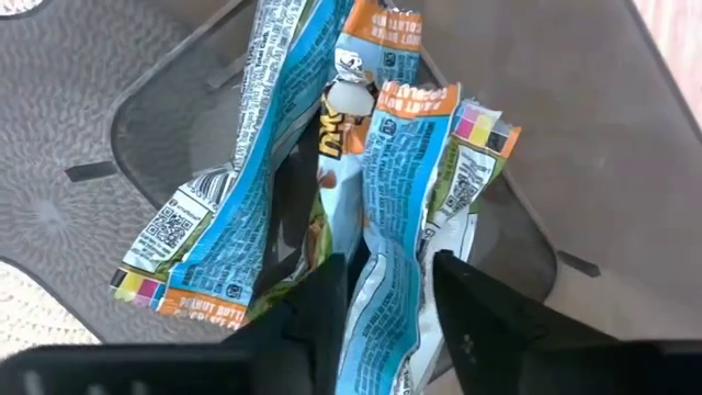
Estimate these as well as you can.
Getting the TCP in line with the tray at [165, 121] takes 0.085 m left and 0.037 m up.
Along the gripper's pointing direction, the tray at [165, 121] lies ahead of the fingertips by 0.046 m.
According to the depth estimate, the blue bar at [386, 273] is 0.099 m from the camera.
